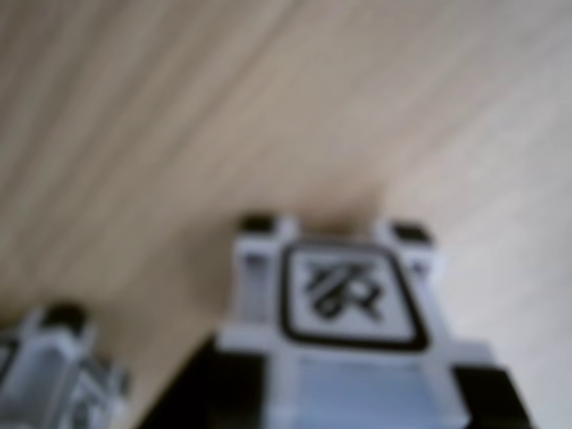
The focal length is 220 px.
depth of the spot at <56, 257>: 10 cm
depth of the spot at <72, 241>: 10 cm
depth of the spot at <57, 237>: 10 cm
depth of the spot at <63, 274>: 10 cm
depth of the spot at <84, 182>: 9 cm
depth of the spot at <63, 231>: 9 cm
